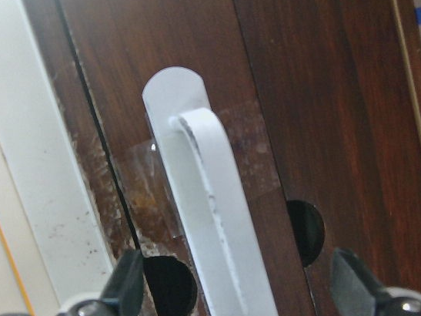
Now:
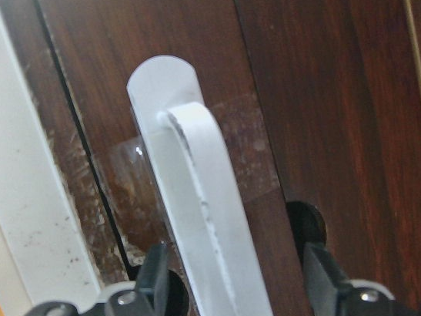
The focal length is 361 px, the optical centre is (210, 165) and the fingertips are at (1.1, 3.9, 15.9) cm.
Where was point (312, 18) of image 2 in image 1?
[308, 33]
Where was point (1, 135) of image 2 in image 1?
[31, 137]
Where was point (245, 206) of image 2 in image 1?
[248, 203]
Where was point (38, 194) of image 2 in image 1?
[62, 191]
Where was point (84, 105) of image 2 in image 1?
[104, 111]
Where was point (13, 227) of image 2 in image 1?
[39, 220]
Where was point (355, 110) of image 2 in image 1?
[350, 116]
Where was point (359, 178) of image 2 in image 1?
[355, 179]
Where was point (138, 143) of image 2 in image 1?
[151, 145]
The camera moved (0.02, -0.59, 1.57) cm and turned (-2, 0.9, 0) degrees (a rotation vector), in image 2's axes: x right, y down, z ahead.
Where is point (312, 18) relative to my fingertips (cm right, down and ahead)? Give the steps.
Same point in image 1: (308, 33)
Lens distortion: small
With the camera's turn undone = (308, 33) rotated by (2, -0.9, 0) degrees = (303, 19)
Parallax in x = 303 − 312 = -9 px, too small to triangulate
Depth by eye ≈ 17.4 cm
Right of the camera = (x − centre x) × depth / focal length = (312 − 210) × 17.4 / 361 = 4.9 cm
Down from the camera = (y − centre y) × depth / focal length = (18 − 165) × 17.4 / 361 = -7.1 cm
From the fingertips = (right, down, depth) − fingertips = (4.9, -7.1, 17.4) − (1.1, 3.9, 15.9) = (3.8, -11.0, 1.5) cm
Would the fingertips close on that exact spot? no
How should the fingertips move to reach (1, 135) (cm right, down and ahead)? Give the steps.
Same point in image 1: (31, 137)
Lens distortion: small
With the camera's turn undone = (31, 137) rotated by (2, -0.9, 0) degrees = (23, 124)
Parallax in x = 23 − 1 = 22 px
Pixels from centre = 23 − 210 = -187 px
Depth = (focal length × move right − pixels from centre × move ahead) / parallax = (361 × 0.02 − (-187) × 1.57) / 22 = (7.22 − (-293.59)) / 22 = 300.81 / 22 = 13.7 cm
Right of the camera = (x − centre x) × depth / focal length = (1 − 210) × 13.7 / 361 = -7.9 cm
Down from the camera = (y − centre y) × depth / focal length = (135 − 165) × 13.7 / 361 = -1.1 cm
From the fingertips = (right, down, depth) − fingertips = (-7.9, -1.1, 13.7) − (1.1, 3.9, 15.9) = (-9.0, -5.0, -2.2) cm
Would the fingertips close on that exact spot? no
